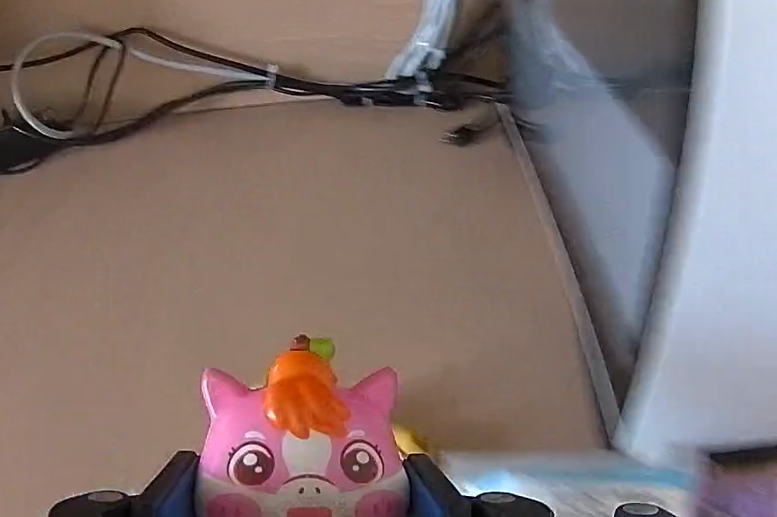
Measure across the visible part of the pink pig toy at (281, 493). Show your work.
Real size ≈ 4.0 cm
Opposite edges: (196, 493), (409, 493)
Size in the image = 409 - 196 = 213 px
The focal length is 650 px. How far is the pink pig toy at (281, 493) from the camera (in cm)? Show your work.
Distance = focal length × real size / size in the image = 650 × 4.0 / 213 = 12.2 cm
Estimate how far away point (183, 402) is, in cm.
32.8
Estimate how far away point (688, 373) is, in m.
0.20
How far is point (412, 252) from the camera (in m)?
0.40
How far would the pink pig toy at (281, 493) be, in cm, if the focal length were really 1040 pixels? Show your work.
Distance = focal length × real size / size in the image = 1040 × 4.0 / 213 = 19.5 cm
